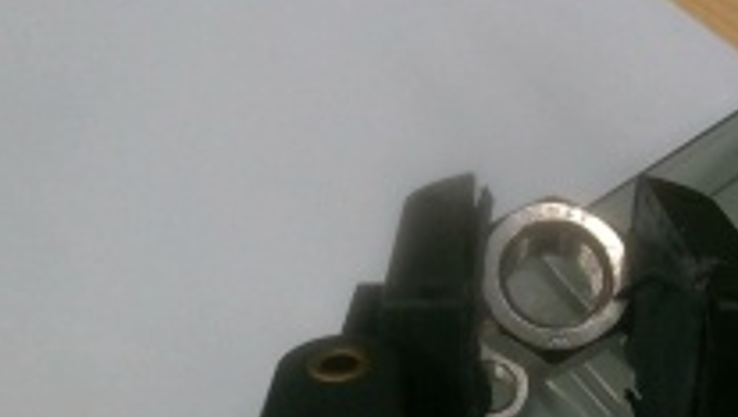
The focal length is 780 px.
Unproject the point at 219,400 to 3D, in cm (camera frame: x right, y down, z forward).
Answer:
(-4.1, 5.5, 22.8)

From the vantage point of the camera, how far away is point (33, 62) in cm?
31.1

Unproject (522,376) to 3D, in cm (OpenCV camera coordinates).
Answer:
(4.2, 4.5, 20.6)

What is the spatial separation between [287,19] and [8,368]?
0.497 feet

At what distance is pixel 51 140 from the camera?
0.289 metres

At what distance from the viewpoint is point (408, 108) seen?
0.269 m

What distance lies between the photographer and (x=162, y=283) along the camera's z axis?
251 mm

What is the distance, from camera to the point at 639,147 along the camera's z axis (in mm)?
245

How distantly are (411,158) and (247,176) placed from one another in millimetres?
55

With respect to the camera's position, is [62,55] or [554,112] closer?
[554,112]

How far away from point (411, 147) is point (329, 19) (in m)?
0.069

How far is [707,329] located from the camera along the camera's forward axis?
0.223ft

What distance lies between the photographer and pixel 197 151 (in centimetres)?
27.6

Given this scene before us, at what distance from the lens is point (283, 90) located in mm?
283

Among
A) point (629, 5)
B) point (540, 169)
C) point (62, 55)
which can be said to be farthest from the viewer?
point (62, 55)

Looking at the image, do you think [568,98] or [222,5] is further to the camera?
[222,5]

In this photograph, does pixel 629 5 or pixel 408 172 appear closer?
pixel 408 172

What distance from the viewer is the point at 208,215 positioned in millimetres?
261

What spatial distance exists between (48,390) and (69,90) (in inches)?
4.51

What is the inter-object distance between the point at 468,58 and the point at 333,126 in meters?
0.054

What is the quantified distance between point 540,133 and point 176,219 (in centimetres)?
12.2

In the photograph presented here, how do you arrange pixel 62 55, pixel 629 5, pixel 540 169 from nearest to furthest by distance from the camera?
pixel 540 169 < pixel 629 5 < pixel 62 55

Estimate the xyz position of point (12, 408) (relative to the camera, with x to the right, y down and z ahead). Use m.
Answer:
(-0.101, 0.057, 0.238)
